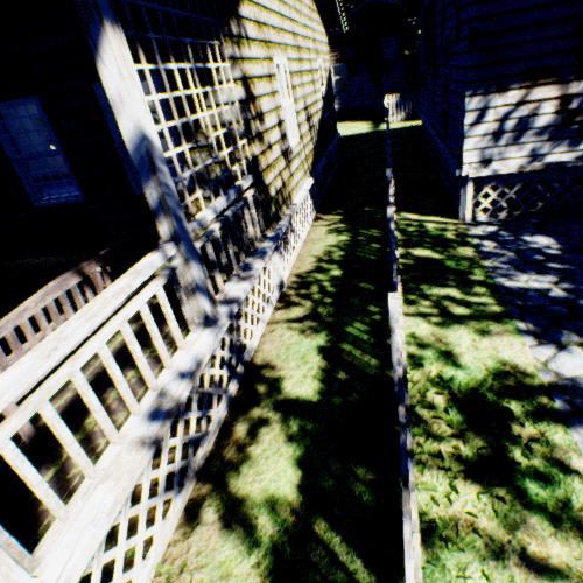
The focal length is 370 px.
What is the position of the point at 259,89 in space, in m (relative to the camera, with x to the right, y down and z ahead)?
(-0.49, -3.14, 5.79)

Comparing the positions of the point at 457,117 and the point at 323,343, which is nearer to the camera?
the point at 323,343

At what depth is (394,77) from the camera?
955 inches

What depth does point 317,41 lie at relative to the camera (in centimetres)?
1105

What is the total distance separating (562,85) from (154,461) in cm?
837

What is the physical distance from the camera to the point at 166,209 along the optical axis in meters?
3.37

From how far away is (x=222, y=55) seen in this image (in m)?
4.87

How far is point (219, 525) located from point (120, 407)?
1321 mm

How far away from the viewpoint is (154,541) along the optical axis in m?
3.09

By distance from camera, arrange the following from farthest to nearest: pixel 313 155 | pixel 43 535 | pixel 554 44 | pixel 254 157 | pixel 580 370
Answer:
pixel 313 155 → pixel 554 44 → pixel 254 157 → pixel 580 370 → pixel 43 535

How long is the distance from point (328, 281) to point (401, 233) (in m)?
2.33

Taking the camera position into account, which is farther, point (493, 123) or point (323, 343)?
point (493, 123)

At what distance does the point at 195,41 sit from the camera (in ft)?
13.2

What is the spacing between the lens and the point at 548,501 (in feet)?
9.43

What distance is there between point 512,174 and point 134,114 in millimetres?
6994

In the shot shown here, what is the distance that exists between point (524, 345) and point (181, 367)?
3906mm

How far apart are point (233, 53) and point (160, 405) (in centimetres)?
442

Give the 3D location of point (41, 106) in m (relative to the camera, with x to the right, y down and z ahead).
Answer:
(-3.71, -2.75, 5.72)

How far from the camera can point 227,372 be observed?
4512 mm

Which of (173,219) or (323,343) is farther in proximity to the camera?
(323,343)

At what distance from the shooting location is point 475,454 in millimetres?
3303

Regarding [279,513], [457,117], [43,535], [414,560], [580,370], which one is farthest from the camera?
[457,117]

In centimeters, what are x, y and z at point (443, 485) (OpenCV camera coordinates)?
(131, 166, 315)
